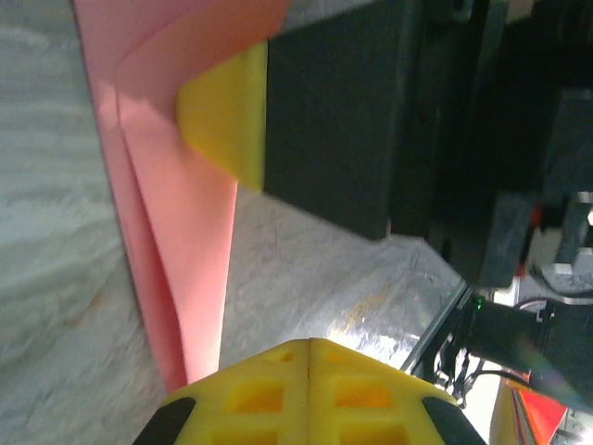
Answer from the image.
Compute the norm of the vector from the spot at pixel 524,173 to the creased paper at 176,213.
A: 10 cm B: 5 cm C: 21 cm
A

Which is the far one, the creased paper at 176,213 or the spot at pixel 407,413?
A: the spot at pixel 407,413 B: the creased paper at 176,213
B

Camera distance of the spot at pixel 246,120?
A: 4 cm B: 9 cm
B

